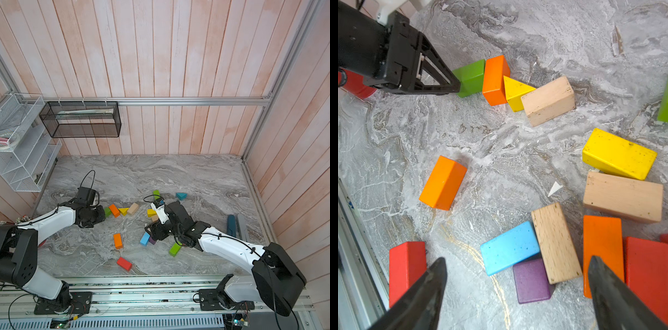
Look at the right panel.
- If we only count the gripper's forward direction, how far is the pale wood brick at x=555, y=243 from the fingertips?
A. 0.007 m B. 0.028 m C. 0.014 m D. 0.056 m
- D.
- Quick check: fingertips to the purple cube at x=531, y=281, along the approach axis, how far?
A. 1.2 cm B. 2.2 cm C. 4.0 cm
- C.
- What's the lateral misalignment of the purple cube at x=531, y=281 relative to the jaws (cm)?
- 1.0 cm to the right.
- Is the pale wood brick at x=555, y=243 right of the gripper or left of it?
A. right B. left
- A.
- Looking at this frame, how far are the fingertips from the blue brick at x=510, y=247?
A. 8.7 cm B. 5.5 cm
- A.
